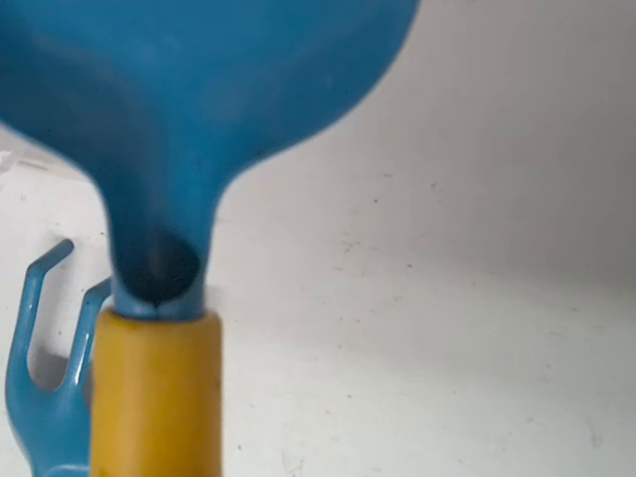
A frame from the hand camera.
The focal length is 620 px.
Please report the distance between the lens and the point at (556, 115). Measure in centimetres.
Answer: It's about 24.3 centimetres away.
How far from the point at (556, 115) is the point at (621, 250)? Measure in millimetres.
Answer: Around 46 millimetres, point to point.
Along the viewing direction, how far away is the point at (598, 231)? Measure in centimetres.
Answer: 23.8 centimetres.
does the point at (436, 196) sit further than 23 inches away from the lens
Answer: nope
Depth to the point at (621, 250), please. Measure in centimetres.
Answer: Roughly 23.7 centimetres from the viewpoint.
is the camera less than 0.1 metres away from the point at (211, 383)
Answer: yep
